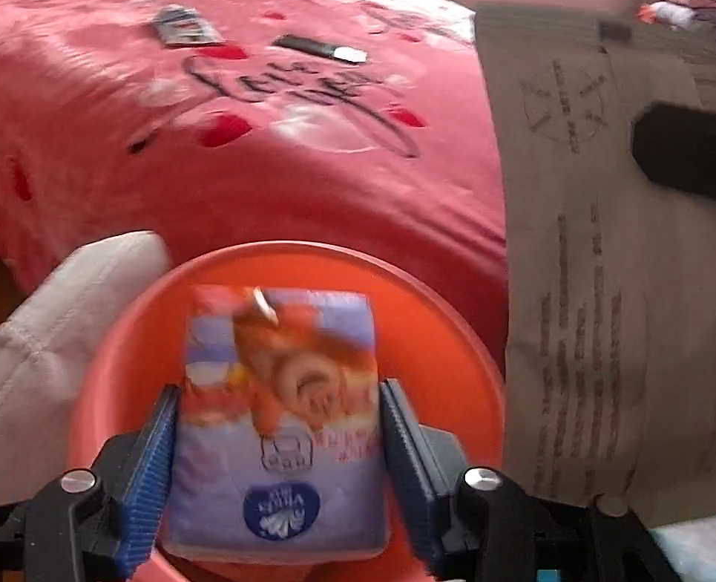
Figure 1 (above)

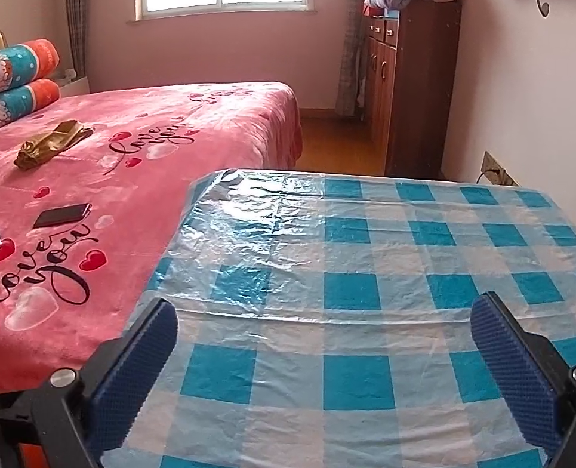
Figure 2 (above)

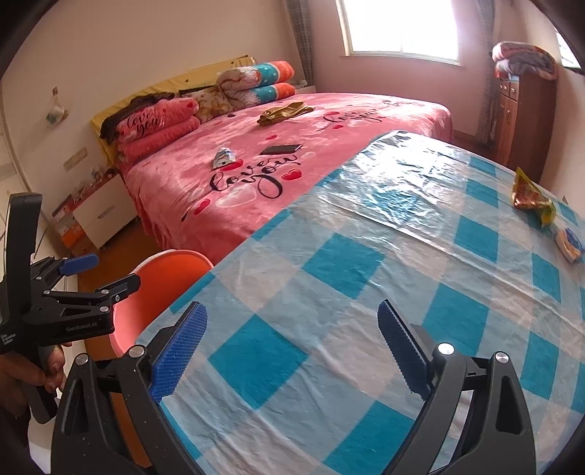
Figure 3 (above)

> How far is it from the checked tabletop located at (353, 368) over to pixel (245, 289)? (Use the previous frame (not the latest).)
Just about 139 millimeters.
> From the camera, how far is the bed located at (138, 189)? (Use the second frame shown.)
Maybe 783 millimeters.
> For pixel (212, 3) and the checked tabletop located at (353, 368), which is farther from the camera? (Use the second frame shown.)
Looks like pixel (212, 3).
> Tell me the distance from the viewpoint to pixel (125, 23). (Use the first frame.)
It's 561 millimeters away.
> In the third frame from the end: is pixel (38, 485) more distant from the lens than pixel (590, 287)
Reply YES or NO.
YES
